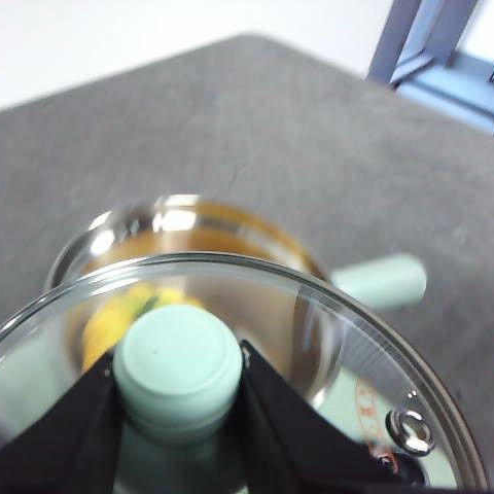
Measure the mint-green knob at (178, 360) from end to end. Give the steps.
True size: about 3.1 cm
Opposite edges: (178, 305), (178, 444)
Size in the image = 444 - 305 = 139 px
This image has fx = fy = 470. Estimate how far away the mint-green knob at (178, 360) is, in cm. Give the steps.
Depth = focal length * true size / size in the image = 470 * 3.1 / 139 = 10.5 cm
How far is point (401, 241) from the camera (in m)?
0.515
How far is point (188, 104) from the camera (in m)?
0.697
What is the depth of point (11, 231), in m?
0.472
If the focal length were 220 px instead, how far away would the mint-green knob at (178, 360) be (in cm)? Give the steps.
Depth = focal length * true size / size in the image = 220 * 3.1 / 139 = 4.9 cm
